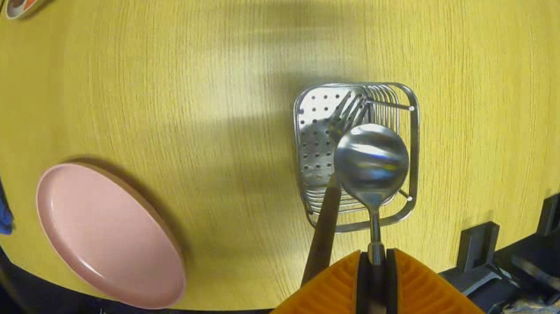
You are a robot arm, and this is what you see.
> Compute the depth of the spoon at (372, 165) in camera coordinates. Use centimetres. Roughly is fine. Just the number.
13
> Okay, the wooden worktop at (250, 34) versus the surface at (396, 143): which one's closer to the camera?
surface at (396, 143)
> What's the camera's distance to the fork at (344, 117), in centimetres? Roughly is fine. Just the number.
25
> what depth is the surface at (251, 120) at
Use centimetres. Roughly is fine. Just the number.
27
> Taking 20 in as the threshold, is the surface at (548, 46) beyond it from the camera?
No.
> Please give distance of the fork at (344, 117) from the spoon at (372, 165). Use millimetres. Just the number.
127
